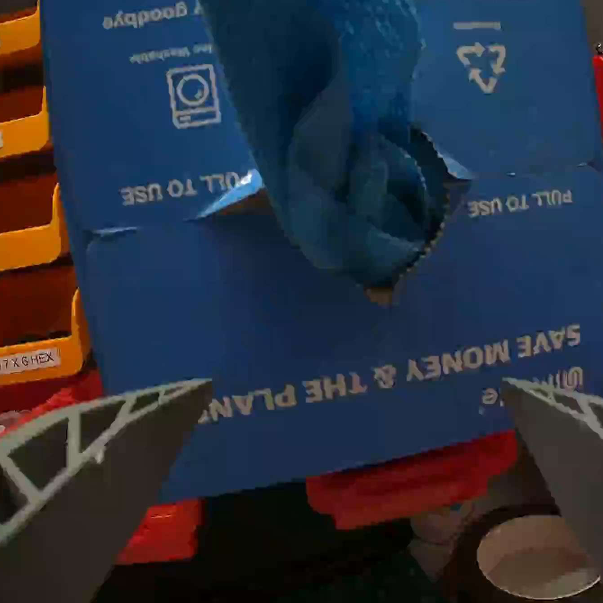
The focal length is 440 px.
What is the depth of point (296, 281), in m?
0.136
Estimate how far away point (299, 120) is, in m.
0.097
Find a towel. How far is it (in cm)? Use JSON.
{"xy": [317, 80], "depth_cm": 9.3}
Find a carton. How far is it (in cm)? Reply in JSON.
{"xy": [340, 318], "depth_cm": 13.9}
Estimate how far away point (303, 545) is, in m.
0.300
